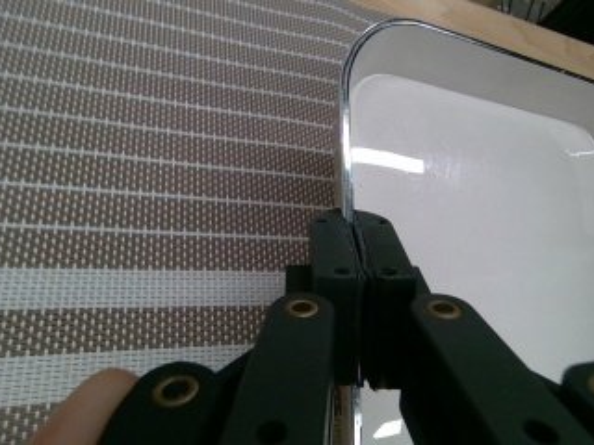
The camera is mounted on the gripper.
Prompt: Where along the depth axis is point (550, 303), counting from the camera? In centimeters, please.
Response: around 15.9 centimeters

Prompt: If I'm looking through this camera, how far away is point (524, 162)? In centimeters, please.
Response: around 18.1 centimeters

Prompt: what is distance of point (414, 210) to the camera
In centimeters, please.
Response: around 15.8 centimeters

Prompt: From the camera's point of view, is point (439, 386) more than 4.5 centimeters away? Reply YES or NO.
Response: YES

